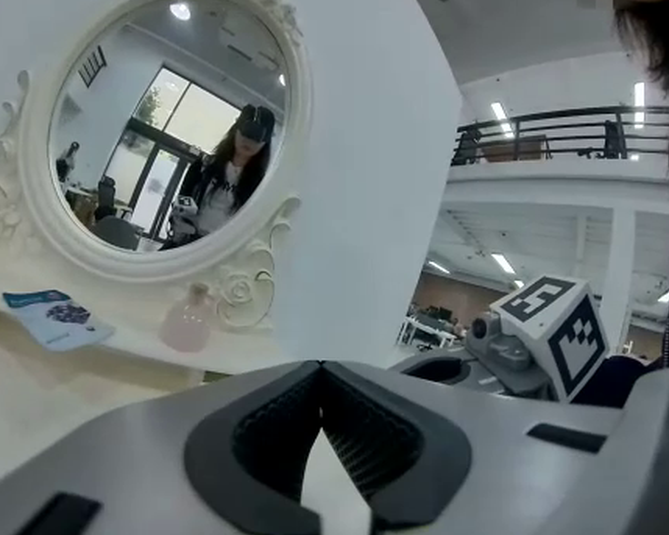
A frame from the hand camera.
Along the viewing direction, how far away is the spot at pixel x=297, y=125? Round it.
Roughly 45 centimetres
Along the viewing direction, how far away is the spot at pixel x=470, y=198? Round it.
Roughly 264 centimetres
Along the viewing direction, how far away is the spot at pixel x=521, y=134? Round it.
Roughly 245 centimetres
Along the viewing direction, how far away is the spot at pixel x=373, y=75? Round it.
Roughly 55 centimetres
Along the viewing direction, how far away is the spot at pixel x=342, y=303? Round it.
Roughly 67 centimetres
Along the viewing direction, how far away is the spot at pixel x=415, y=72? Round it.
Roughly 66 centimetres
